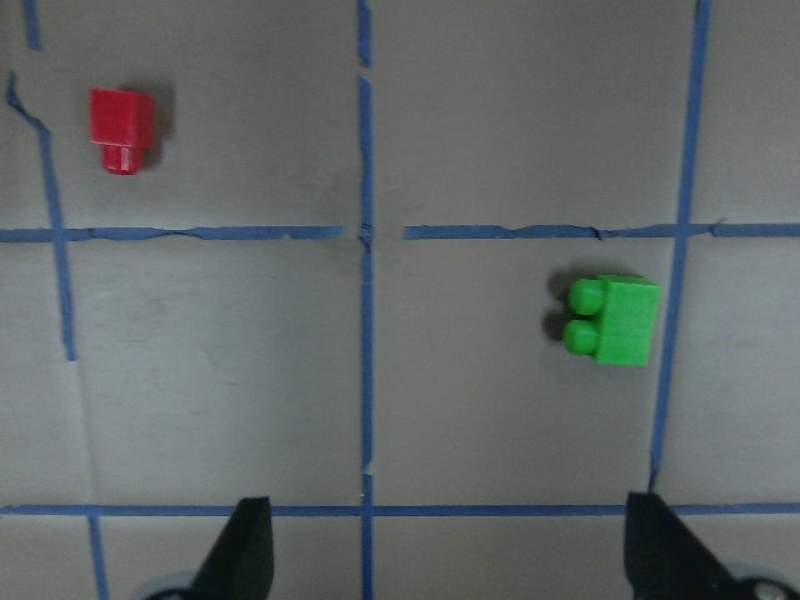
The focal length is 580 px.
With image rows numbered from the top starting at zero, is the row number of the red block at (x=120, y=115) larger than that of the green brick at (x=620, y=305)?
No
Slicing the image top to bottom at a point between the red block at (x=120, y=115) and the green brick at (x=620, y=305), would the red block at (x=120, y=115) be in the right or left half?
Left
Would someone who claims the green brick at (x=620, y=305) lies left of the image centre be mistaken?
Yes
